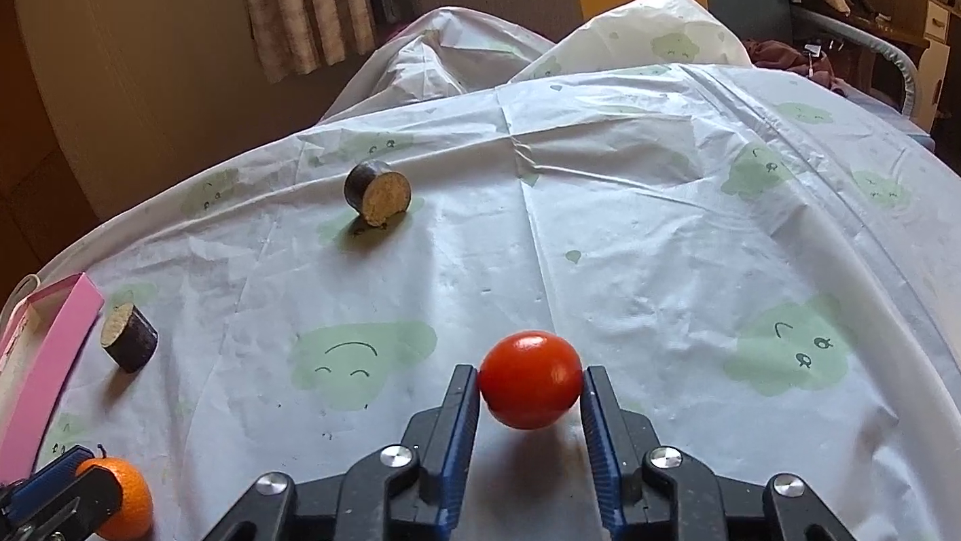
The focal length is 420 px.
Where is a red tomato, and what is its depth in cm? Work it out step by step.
Pixel: (529, 377)
Endpoints: (494, 414), (567, 341)
Size in the image = √((567 - 494)² + (414 - 341)²) = 103 px
True size ≈ 3.0 cm
Distance = focal length × true size / size in the image = 420 × 3.0 / 103 = 12.2 cm
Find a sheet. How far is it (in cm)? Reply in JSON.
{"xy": [782, 282], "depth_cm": 16.2}
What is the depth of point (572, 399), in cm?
11.5
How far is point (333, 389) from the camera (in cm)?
14.8
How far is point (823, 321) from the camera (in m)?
0.14
